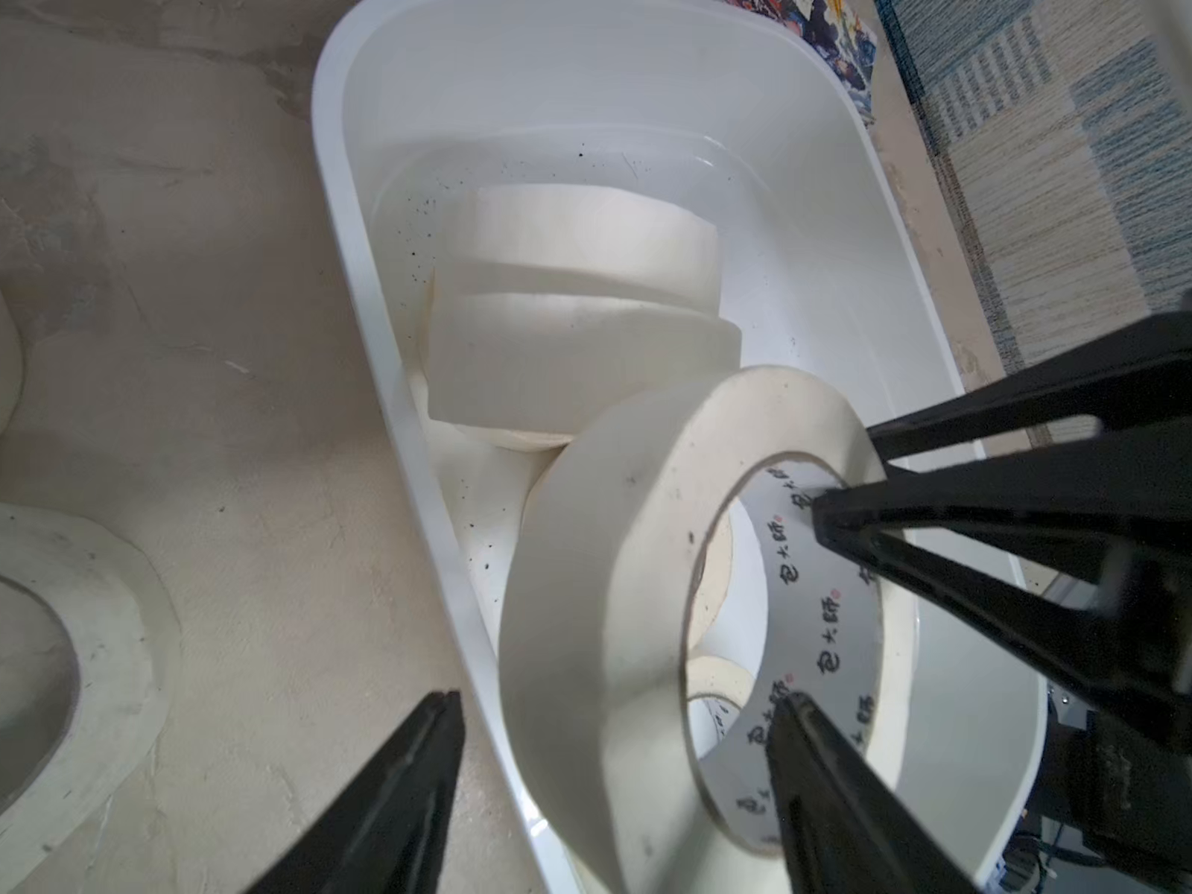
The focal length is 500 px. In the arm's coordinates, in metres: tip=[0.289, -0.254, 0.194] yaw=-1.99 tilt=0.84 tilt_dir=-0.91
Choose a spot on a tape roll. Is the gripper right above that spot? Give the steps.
Tape roll: at (667, 821)
Spot straight below the gripper: (624, 717)
Gap right in the picture ≈ 0.004 m
Gap up in the picture ≈ -0.014 m
Picture right, in the arm's axes = (cos(yaw), sin(yaw)) = (cos(-1.99), sin(-1.99)) = (-0.407, -0.913)
Picture up, in the arm's axes = (-sin(yaw), cos(yaw)) = (0.913, -0.407)
Move = gap right * picture right + gap up * picture up = 0.004 * (-0.407, -0.913) + (-0.014) * (0.913, -0.407) = (-0.014, 0.002) m
Goal = tip + move = (0.289, -0.254) + (-0.014, 0.002) = (0.275, -0.252) m
Length of the move = sqrt((-0.014)^2 + 0.002^2) = 0.014 m
Lined up (within 0.02 m)? 0.014 < 0.02, so yes
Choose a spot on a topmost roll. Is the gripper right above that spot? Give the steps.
Topmost roll: at (533, 237)
Spot straight below the gripper: (624, 717)
Gap right in the picture ≈ -0.008 m
Gap up in the picture ≈ 0.122 m
Picture right, in the arm's axes = (cos(yaw), sin(yaw)) = (cos(-1.99), sin(-1.99)) = (-0.407, -0.913)
Picture up, in the arm's axes = (-sin(yaw), cos(yaw)) = (0.913, -0.407)
Move = gap right * picture right + gap up * picture up = -0.008 * (-0.407, -0.913) + 0.122 * (0.913, -0.407) = (0.115, -0.042) m
Goal = tip + move = (0.289, -0.254) + (0.115, -0.042) = (0.404, -0.296) m
Length of the move = sqrt(0.115^2 + (-0.042)^2) = 0.122 m
Lined up (within 0.02 m)? 0.122 >= 0.02, so no
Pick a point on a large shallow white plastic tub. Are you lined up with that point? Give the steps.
Large shallow white plastic tub: at (676, 100)
Spot straight below the gripper: (624, 717)
Gap right in the picture ≈ 0.097 m
Gap up in the picture ≈ 0.288 m
Picture right, in the arm's axes = (cos(yaw), sin(yaw)) = (cos(-1.99), sin(-1.99)) = (-0.407, -0.913)
Picture up, in the arm's axes = (-sin(yaw), cos(yaw)) = (0.913, -0.407)
Move = gap right * picture right + gap up * picture up = 0.097 * (-0.407, -0.913) + 0.288 * (0.913, -0.407) = (0.223, -0.206) m
Goal = tip + move = (0.289, -0.254) + (0.223, -0.206) = (0.512, -0.460) m
Length of the move = sqrt(0.223^2 + (-0.206)^2) = 0.304 m
Lined up (within 0.02 m)? 0.304 >= 0.02, so no
